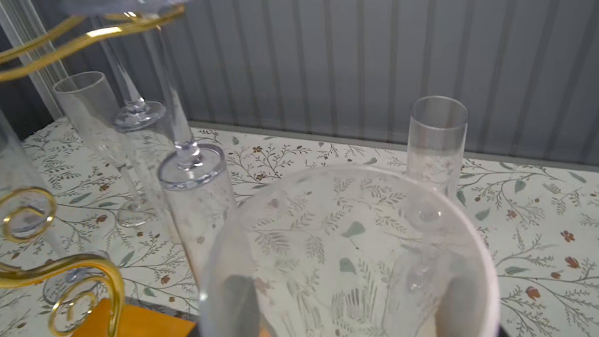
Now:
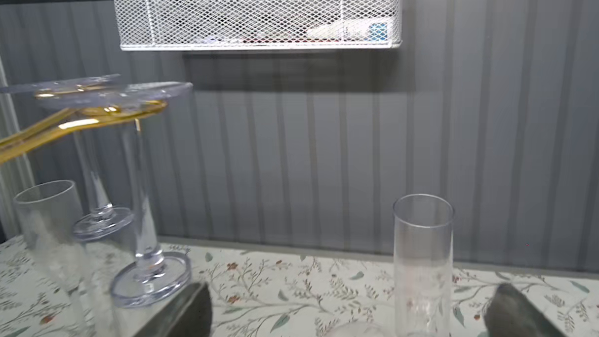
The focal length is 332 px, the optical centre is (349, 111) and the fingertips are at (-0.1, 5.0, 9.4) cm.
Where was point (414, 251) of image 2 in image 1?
[425, 143]
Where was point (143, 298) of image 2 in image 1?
[188, 183]
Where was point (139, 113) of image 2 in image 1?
[159, 20]
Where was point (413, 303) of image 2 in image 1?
[422, 184]
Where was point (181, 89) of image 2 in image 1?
out of view
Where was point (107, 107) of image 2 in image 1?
[127, 12]
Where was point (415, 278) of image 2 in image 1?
[425, 165]
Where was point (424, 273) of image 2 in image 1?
[434, 161]
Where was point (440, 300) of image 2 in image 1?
[447, 184]
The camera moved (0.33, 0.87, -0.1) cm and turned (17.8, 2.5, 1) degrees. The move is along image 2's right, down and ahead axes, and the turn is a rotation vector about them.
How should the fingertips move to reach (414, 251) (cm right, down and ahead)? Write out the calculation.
Match in image 1: (425, 143)
Lens distortion: small
With the camera's turn undone = (425, 143) rotated by (-17.8, -2.5, -1) degrees = (417, 252)
Parallax in x = 417 − 414 = 3 px, too small to triangulate
Depth ≈ 24.2 cm
Right of the camera ≈ 4.7 cm
Down from the camera ≈ 9.6 cm
Offset = (right, down, depth) − fingertips = (4.7, 9.6, 24.2) − (-0.1, 5.0, 9.4) = (4.8, 4.6, 14.8) cm
Is that point where the fingertips would close? no
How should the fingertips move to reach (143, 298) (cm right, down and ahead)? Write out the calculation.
Match in image 1: (188, 183)
Lens distortion: small, but non-square pixels can throw off triangulation
Depth ≈ 19.0 cm
Right of the camera ≈ -11.8 cm
Down from the camera ≈ 10.0 cm
Offset = (right, down, depth) − fingertips = (-11.8, 10.0, 19.0) − (-0.1, 5.0, 9.4) = (-11.7, 5.0, 9.6) cm
Is that point where the fingertips would close? no
